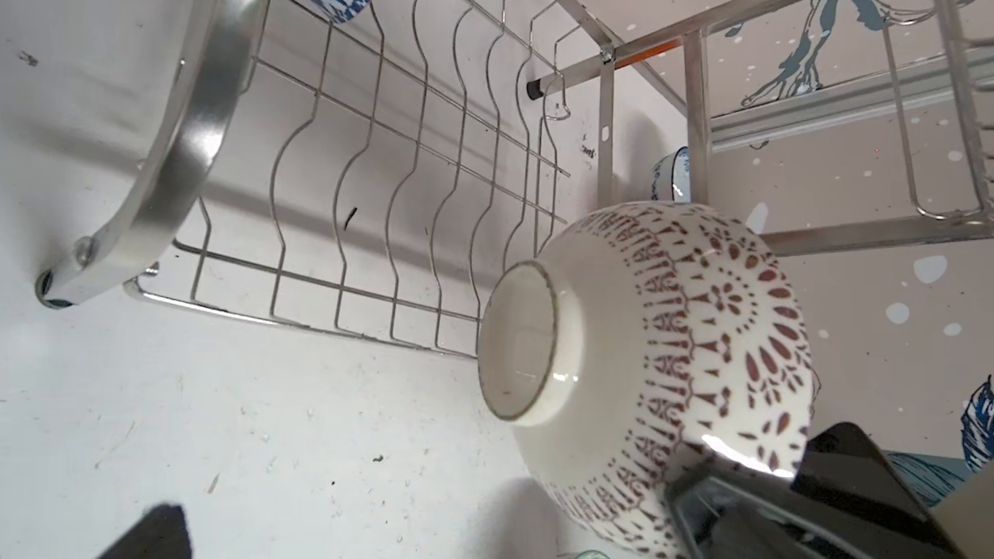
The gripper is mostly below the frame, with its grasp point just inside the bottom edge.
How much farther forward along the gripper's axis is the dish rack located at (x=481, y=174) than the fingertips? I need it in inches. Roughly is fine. 13 in
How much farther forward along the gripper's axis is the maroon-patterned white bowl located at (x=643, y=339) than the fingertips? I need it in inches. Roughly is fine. 2 in
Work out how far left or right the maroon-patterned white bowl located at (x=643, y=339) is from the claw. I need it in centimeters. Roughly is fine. right: 6 cm
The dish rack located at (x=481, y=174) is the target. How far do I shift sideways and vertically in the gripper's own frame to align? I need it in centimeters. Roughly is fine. right: 3 cm, down: 8 cm
